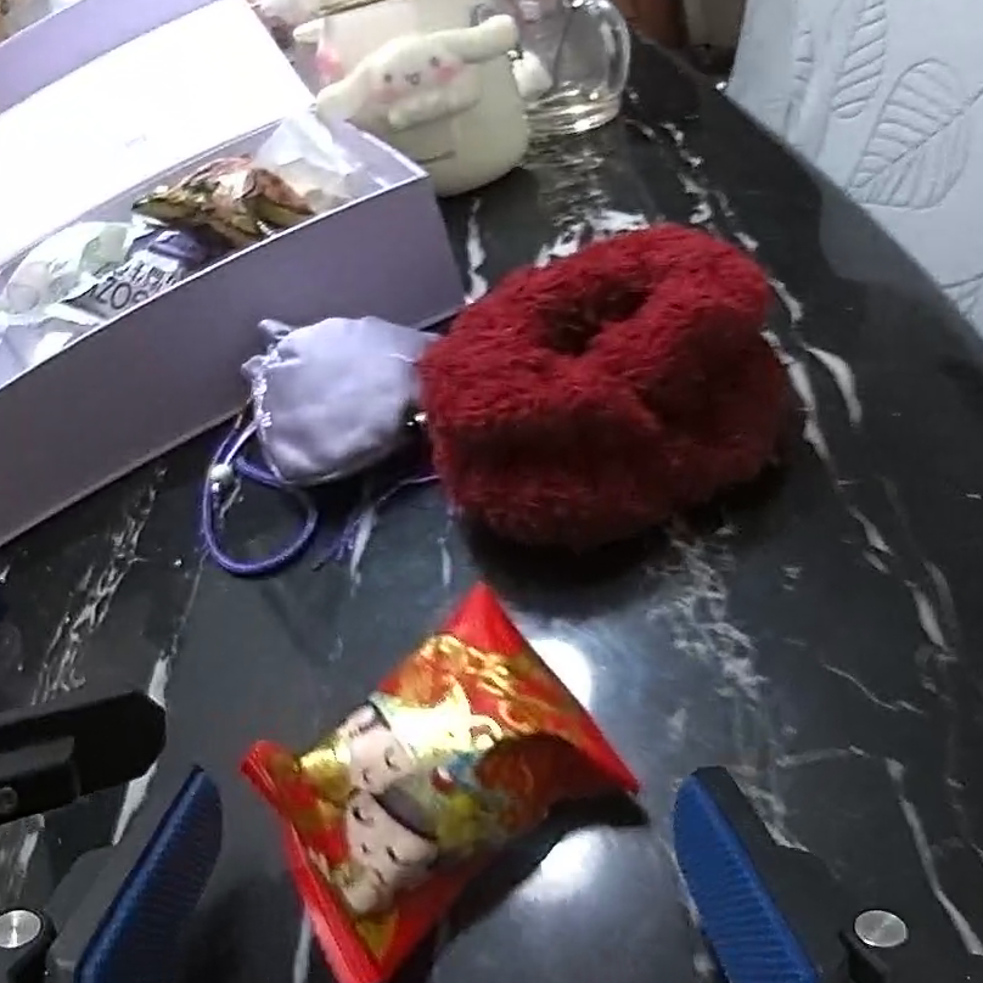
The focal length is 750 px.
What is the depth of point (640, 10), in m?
2.925
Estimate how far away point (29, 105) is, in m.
0.439
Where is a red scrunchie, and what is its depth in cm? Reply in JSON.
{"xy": [616, 386], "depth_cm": 16.2}
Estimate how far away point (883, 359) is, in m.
0.203
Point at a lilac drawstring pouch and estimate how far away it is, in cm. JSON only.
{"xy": [331, 386], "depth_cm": 21.1}
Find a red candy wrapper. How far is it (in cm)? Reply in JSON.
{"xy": [473, 737], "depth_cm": 12.6}
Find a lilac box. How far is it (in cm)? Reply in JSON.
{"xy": [21, 436], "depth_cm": 24.5}
